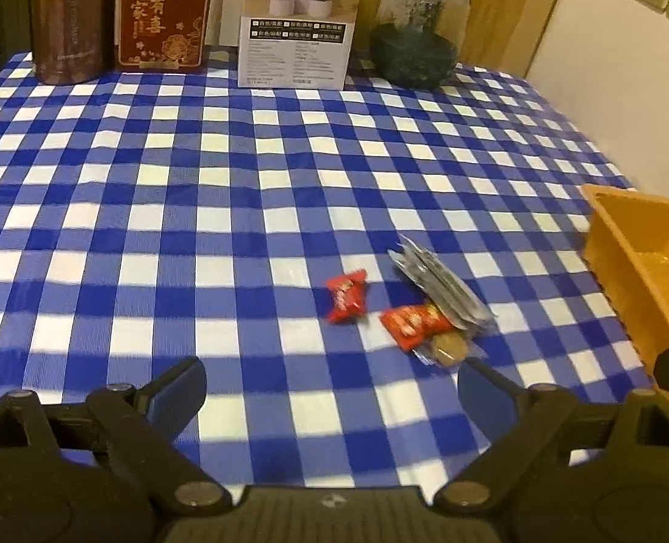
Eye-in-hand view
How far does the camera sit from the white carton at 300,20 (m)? 0.463
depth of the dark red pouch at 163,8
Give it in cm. 44.1
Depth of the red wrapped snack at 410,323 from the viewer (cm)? 30.4
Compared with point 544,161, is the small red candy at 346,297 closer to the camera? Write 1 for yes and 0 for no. 1
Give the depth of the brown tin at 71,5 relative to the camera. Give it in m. 0.389
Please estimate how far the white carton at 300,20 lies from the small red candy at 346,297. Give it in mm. 343
